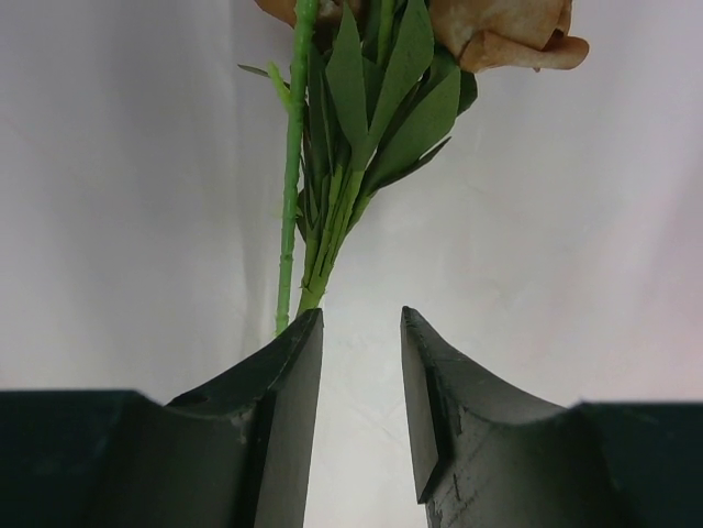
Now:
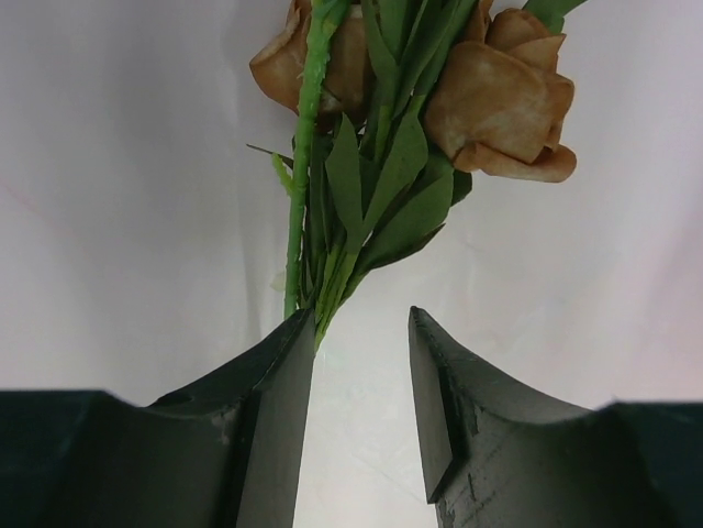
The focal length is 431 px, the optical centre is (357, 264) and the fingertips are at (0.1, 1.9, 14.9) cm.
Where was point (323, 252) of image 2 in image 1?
[327, 174]
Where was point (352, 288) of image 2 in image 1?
[359, 212]
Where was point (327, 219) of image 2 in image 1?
[330, 134]
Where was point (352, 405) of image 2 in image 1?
[352, 356]
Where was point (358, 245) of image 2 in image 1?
[363, 164]
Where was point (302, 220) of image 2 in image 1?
[300, 142]
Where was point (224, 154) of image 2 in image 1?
[217, 77]
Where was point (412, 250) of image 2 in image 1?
[419, 164]
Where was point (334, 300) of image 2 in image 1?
[341, 227]
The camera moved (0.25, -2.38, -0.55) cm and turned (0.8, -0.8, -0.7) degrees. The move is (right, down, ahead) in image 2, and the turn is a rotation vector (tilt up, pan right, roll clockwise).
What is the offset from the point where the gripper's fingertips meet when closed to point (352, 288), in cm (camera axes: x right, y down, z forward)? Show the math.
In image 1: (359, 212)
Lens distortion: small
Without the rotation = (359, 212) rotated by (-0.8, 0.8, 0.7) degrees = (366, 218)
Shift in y = 218 - 288 = -70 px
Pixels from centre = 218 - 264 = -46 px
Depth = (focal length · move down - pixels from centre · move ahead) / shift = (431 · (-2.38) - (-46) · (-0.55)) / (-70) = (-1025.78 - 25.3) / (-70) = -1051.08 / (-70) = 15.0 cm
Right of the camera = (x - centre x) · depth / focal length = (352 - 357) · 15.0 / 431 = -0.2 cm
Down from the camera = (y - centre y) · depth / focal length = (288 - 264) · 15.0 / 431 = 0.8 cm
From the fingertips = (right, down, depth) - fingertips = (-0.2, 0.8, 15.0) - (0.1, 1.9, 14.9) = (-0.3, -1.1, 0.1) cm
Between the fingers? maybe
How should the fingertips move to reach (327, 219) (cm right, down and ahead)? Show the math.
In image 1: (330, 134)
Lens distortion: small
Without the rotation = (330, 134) rotated by (-0.8, 0.8, 0.7) degrees = (338, 140)
Shift in y = 140 - 219 = -79 px
Pixels from centre = 140 - 264 = -124 px
Depth = (focal length · move down - pixels from centre · move ahead) / shift = (431 · (-2.38) - (-124) · (-0.55)) / (-79) = (-1025.78 - 68.2) / (-79) = -1093.98 / (-79) = 13.8 cm
Right of the camera = (x - centre x) · depth / focal length = (327 - 357) · 13.8 / 431 = -1.0 cm
Down from the camera = (y - centre y) · depth / focal length = (219 - 264) · 13.8 / 431 = -1.4 cm
From the fingertips = (right, down, depth) - fingertips = (-1.0, -1.4, 13.8) - (0.1, 1.9, 14.9) = (-1.1, -3.3, -1.1) cm
Between the fingers? no
